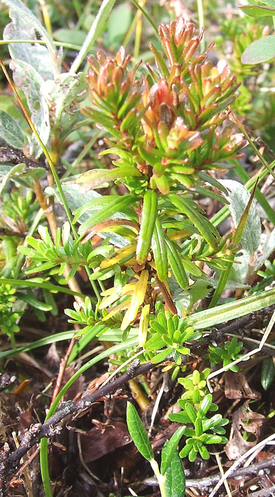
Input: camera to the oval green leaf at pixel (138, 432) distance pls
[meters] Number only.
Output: 0.158
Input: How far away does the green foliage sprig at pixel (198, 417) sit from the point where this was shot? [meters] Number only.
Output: 0.161
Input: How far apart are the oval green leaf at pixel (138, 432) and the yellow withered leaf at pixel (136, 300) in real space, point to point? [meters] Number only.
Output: 0.034
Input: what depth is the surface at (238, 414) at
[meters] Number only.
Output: 0.179
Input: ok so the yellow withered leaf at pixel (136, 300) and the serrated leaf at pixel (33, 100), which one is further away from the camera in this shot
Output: serrated leaf
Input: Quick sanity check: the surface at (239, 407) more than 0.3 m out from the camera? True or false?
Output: False
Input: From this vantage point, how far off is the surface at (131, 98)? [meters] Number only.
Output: 0.130
